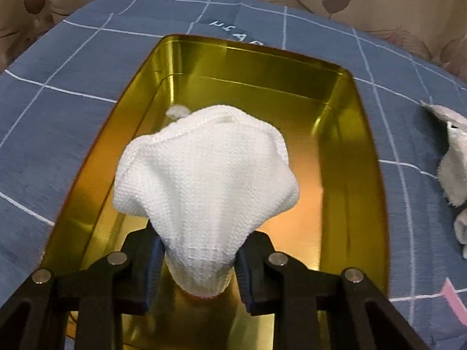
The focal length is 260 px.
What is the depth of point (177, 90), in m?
0.234
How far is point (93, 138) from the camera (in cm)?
20.3
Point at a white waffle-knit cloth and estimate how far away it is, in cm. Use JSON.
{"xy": [209, 178], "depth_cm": 9.3}
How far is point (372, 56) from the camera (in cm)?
29.7
